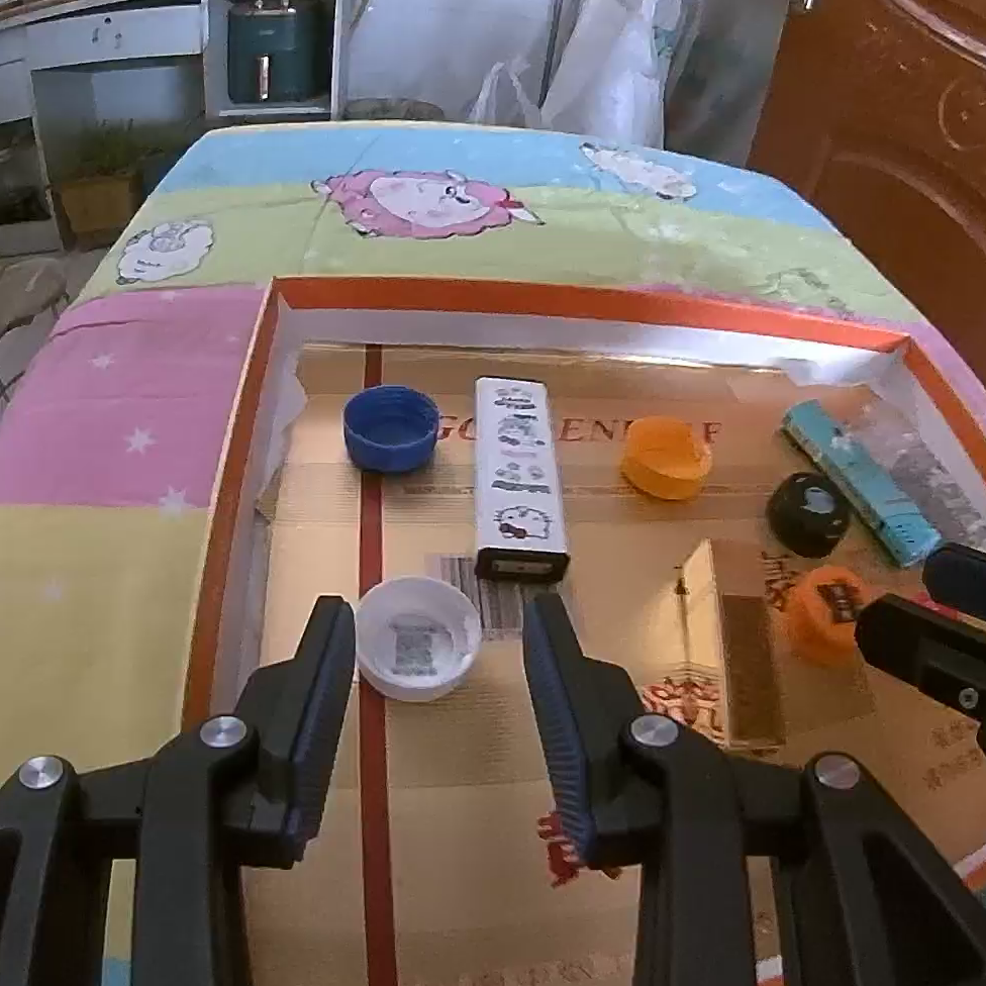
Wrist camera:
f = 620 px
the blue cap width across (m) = 0.03
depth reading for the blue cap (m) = 0.20
